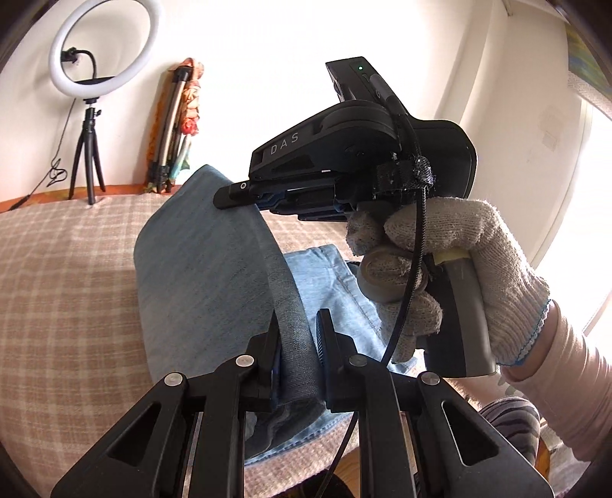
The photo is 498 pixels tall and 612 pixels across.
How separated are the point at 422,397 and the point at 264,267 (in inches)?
3.96

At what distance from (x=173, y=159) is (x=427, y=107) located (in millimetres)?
1005

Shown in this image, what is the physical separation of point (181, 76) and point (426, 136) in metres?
0.504

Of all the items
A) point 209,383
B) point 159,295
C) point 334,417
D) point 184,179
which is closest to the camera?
point 209,383

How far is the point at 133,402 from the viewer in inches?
5.38

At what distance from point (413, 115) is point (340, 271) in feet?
2.751

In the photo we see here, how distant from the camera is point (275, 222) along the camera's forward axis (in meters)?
0.526

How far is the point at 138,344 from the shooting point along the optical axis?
18.7 cm

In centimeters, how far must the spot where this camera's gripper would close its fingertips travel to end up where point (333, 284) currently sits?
21.6

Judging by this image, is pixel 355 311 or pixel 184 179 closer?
pixel 355 311

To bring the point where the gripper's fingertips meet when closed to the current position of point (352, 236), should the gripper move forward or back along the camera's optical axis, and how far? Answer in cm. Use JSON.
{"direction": "back", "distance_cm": 2.5}

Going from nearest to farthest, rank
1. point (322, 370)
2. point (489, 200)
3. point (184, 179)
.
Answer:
point (322, 370) → point (184, 179) → point (489, 200)

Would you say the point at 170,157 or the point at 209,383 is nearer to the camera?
the point at 209,383

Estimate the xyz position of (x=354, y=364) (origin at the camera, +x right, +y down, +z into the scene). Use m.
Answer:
(0.019, 0.039, 0.074)

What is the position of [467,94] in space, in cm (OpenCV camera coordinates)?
(78.8, -75.7, 71.0)

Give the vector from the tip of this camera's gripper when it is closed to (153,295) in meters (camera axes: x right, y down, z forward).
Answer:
(-0.119, -0.001, 0.030)

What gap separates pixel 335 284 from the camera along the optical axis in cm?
34.3

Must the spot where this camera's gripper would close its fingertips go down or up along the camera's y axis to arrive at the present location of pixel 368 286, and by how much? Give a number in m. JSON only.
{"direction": "up", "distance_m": 0.021}

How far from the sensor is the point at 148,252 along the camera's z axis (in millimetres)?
186

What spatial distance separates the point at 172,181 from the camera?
0.470 meters

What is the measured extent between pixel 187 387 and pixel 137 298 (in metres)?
0.233

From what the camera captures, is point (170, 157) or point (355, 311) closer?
point (355, 311)

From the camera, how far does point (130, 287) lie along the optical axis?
24.0 cm

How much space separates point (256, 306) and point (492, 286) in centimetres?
11.6

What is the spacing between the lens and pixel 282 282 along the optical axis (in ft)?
0.394

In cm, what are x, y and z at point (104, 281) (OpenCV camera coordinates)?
(-25.6, 3.6, 22.6)

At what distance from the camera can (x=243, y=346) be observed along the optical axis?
0.115 meters
